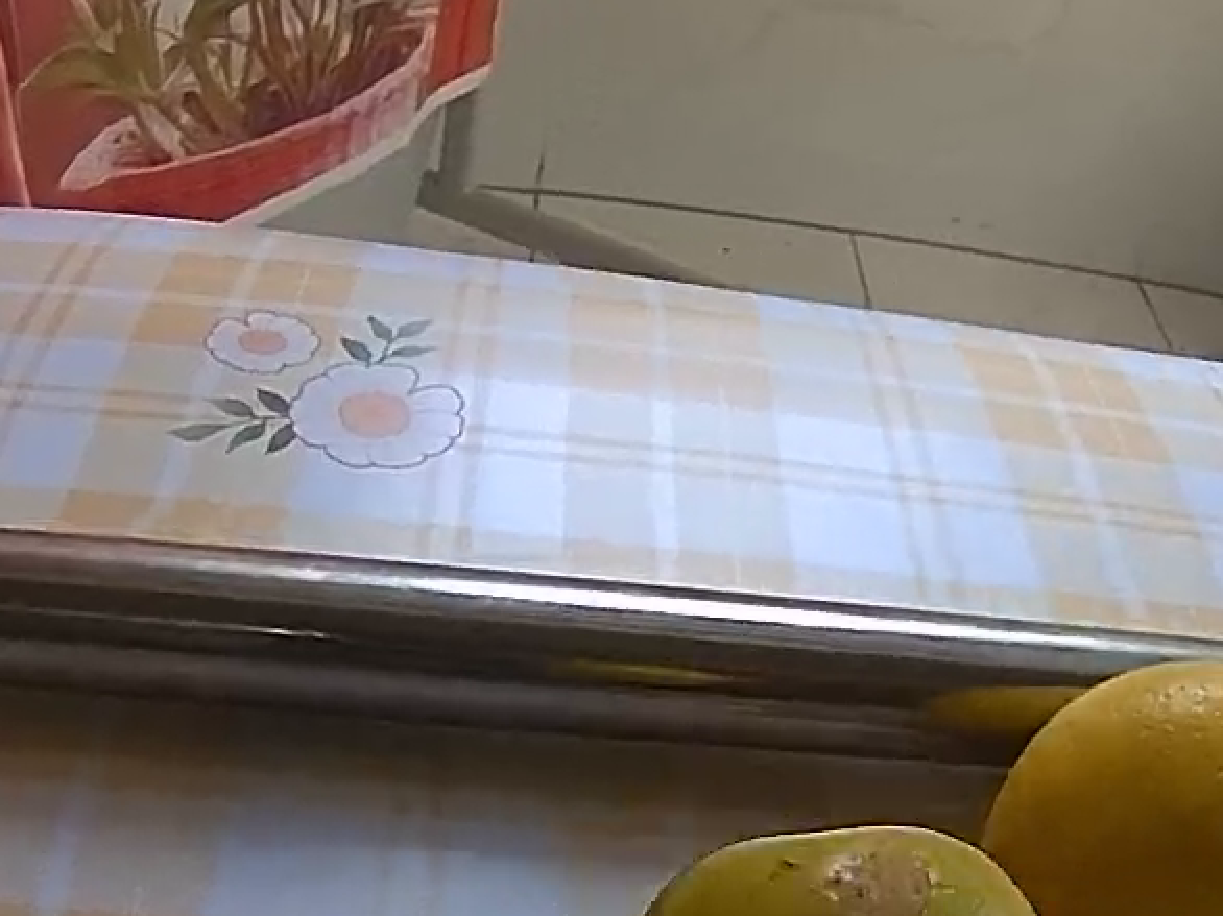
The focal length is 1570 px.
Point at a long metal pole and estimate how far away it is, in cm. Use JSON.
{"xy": [53, 610], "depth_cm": 24.5}
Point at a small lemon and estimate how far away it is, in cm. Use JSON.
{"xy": [1178, 827], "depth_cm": 24.0}
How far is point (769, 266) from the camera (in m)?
1.38
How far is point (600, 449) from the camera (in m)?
0.35
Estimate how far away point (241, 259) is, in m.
0.38
